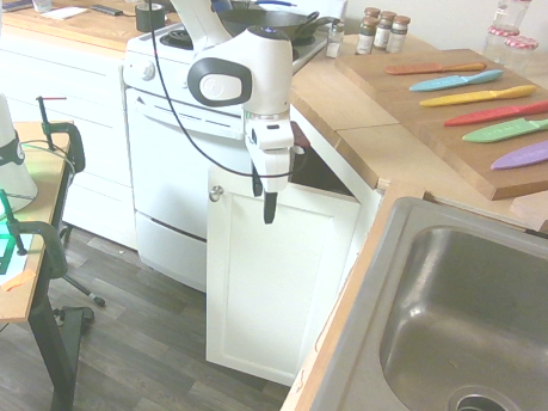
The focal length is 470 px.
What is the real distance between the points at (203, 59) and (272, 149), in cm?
18.7
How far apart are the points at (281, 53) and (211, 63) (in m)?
0.112
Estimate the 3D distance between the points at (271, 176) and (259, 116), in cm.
10.4
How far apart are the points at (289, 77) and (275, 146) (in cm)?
11.7
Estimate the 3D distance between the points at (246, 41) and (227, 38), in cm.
10.4
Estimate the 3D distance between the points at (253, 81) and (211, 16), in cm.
16.1
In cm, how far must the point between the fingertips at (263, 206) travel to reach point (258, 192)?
4.1
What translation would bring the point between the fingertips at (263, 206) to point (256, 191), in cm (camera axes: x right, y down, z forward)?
-1.3, -3.0, 2.6
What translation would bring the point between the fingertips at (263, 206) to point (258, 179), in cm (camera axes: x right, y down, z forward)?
-0.9, -5.4, 1.1
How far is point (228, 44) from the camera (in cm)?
76.6
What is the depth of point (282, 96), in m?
0.795
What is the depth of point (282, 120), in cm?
81.3
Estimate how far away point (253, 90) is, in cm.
77.9
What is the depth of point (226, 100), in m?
0.778
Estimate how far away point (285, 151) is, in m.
0.799
